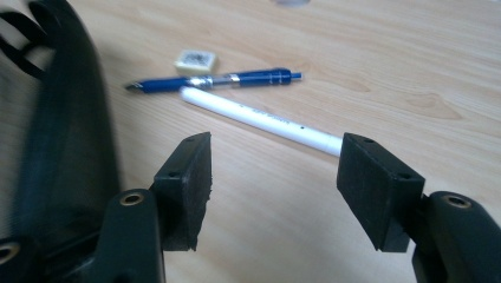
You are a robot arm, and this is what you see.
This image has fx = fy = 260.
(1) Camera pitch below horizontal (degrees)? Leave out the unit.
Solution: 57
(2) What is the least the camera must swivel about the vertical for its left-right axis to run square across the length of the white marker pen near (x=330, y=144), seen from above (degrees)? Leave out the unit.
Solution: 61
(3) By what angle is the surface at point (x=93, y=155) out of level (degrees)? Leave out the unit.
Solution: 63
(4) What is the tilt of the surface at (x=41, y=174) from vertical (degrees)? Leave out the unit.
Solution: 71
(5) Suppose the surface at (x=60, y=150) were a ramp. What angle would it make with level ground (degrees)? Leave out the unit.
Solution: 40
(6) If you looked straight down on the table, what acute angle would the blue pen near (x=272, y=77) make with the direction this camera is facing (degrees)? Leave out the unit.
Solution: 90
